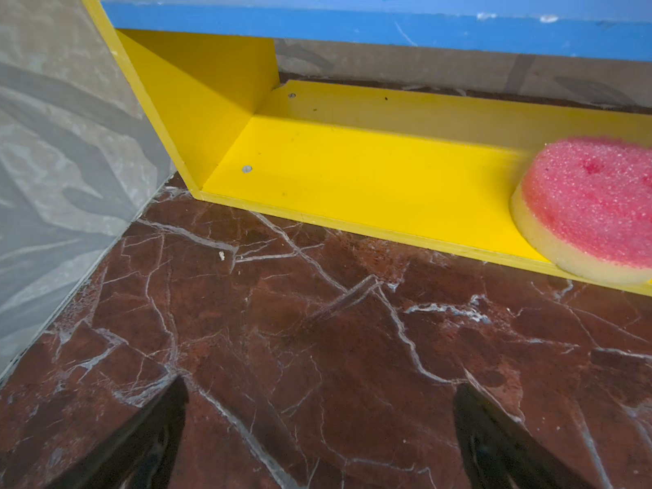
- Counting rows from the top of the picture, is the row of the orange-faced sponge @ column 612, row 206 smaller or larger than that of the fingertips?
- Smaller
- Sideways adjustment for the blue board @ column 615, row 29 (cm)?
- Right by 10.6 centimetres
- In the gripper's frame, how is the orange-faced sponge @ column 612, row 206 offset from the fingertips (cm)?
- Right by 18.3 centimetres, up by 3.1 centimetres, forward by 9.7 centimetres
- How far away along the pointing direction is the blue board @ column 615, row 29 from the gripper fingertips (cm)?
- 5.5 centimetres
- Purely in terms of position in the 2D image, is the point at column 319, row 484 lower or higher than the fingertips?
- Lower
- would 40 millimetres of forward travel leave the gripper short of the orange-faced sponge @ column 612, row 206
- Yes
